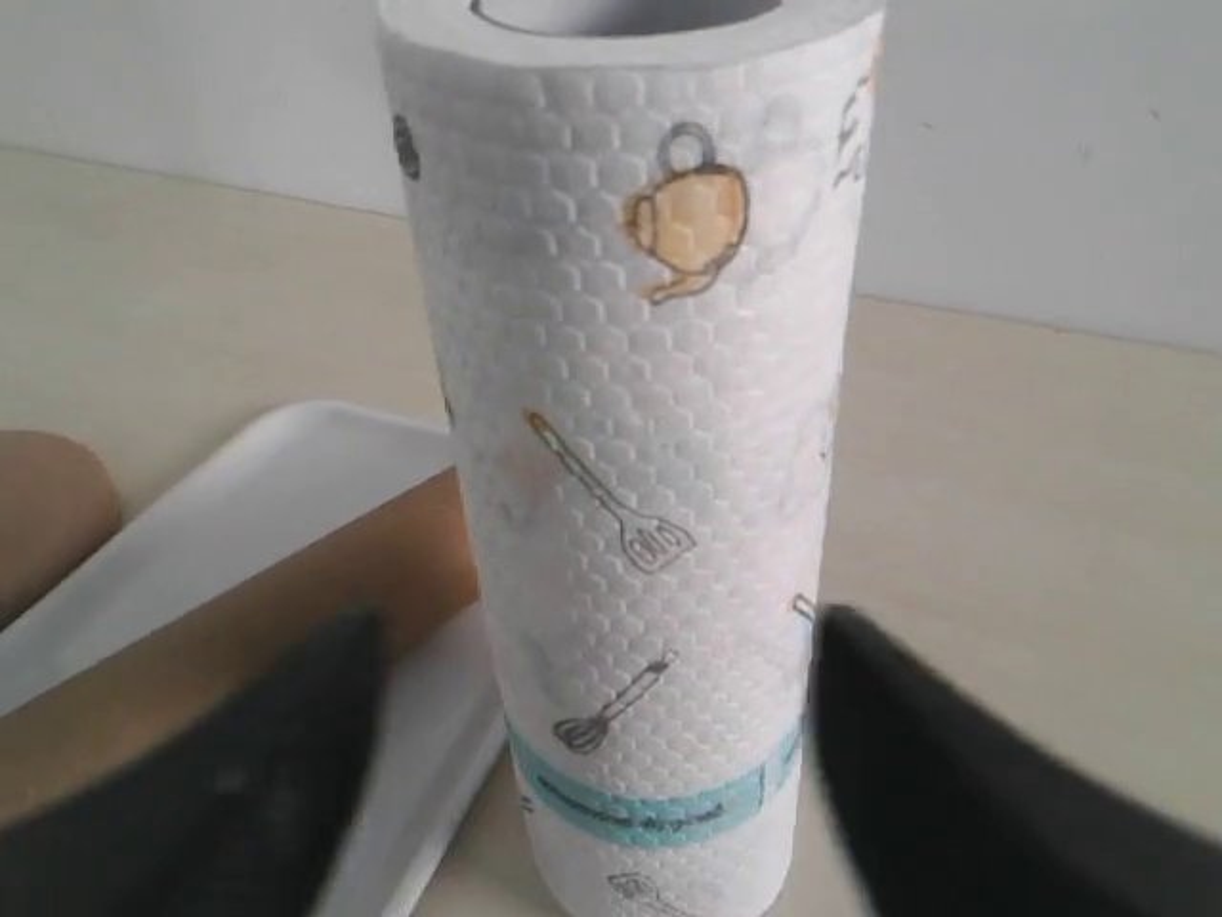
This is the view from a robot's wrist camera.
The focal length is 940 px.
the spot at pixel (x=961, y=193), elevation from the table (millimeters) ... 74
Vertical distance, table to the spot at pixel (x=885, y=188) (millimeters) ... 71
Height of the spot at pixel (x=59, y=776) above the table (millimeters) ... 46
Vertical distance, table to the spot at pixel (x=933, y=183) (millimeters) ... 78
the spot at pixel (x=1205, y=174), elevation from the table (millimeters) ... 100
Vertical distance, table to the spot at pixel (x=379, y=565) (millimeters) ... 39
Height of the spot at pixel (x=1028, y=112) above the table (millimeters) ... 122
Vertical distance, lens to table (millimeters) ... 275
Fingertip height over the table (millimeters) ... 180
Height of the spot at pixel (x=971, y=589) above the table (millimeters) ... 0
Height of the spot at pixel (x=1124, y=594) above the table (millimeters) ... 0
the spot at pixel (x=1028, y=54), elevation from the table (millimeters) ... 149
